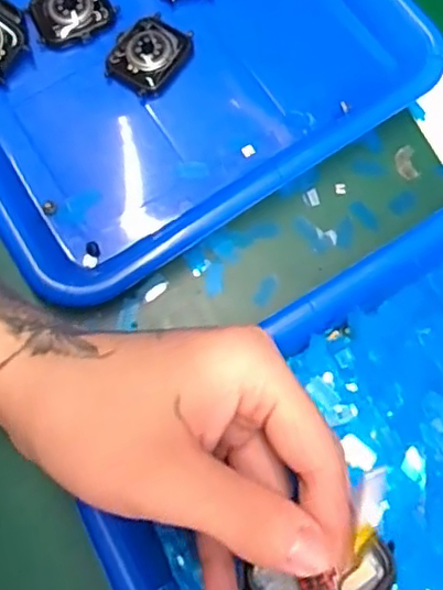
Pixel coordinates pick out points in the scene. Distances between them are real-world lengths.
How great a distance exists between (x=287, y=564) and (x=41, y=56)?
10.82 inches

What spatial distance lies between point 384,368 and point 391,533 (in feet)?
0.22

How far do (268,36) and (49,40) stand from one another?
125 mm

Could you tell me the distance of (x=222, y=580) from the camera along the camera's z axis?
253 mm

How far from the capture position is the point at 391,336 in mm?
319

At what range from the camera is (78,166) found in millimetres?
333

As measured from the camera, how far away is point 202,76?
343 mm

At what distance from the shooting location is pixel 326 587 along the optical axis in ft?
0.72

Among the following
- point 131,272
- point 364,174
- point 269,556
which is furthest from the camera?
point 364,174

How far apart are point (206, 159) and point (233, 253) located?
0.05m

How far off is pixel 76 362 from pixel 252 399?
0.06 m

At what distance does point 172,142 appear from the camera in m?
0.34

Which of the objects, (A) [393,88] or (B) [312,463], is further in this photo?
(A) [393,88]

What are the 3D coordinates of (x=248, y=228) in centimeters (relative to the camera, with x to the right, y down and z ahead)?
(1.4, -3.7, 33.4)

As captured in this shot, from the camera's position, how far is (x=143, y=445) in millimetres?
211

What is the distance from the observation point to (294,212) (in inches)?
13.27

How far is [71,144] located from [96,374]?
160 mm

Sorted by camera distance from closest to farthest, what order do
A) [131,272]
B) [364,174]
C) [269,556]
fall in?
[269,556], [131,272], [364,174]

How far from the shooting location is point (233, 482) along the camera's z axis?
8.41 inches

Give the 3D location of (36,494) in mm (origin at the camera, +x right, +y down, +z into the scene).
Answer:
(-85, 87, 328)

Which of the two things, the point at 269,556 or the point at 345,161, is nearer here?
the point at 269,556

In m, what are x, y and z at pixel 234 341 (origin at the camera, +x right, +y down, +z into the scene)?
(0.004, 0.013, 0.228)
